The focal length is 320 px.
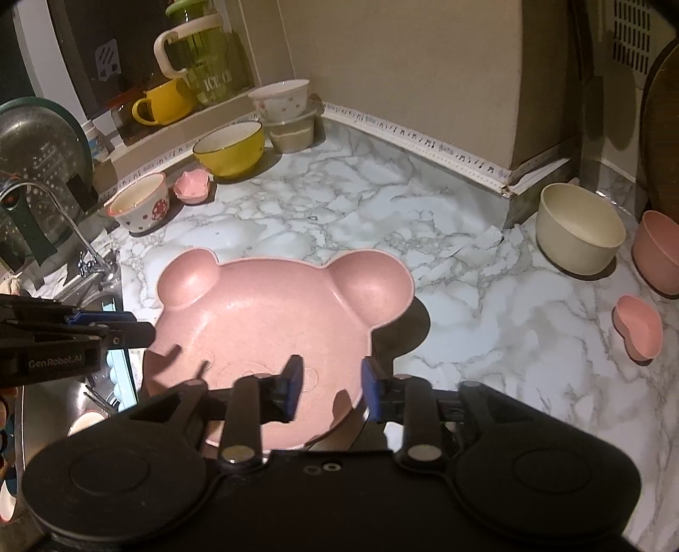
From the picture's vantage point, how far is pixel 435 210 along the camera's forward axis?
0.381 metres

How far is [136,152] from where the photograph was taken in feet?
1.553

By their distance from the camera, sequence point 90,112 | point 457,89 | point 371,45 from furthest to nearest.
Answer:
1. point 90,112
2. point 371,45
3. point 457,89

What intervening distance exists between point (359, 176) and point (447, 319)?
0.276 m

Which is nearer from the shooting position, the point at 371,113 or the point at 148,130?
the point at 371,113

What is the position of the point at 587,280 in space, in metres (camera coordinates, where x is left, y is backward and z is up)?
(-0.285, -0.272, 0.010)

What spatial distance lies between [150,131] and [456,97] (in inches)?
21.22

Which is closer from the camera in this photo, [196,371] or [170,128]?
[196,371]

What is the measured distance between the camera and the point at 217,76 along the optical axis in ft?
1.557

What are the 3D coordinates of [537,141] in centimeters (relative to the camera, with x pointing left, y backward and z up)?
(-24.5, -29.1, 17.8)

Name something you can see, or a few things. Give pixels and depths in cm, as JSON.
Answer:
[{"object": "green jug", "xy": [204, 55], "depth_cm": 43.9}]

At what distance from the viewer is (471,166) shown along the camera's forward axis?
1.099 ft

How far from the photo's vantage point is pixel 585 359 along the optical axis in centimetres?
22.0

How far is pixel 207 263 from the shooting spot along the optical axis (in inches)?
11.55

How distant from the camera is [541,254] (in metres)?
0.307

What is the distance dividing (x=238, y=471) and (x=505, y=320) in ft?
0.914

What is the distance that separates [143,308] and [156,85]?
42.3 cm

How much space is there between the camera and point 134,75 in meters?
0.412
